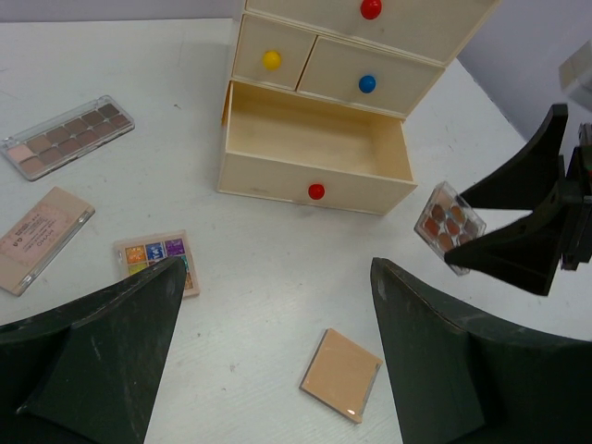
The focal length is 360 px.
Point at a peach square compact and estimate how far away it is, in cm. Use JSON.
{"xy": [342, 375], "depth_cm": 36.5}
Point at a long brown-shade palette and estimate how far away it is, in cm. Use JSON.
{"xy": [67, 136], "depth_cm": 40.0}
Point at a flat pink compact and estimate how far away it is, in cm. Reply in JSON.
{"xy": [37, 236], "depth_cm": 33.8}
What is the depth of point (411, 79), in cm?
41.3
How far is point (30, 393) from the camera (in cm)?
6.4
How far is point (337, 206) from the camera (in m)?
0.464
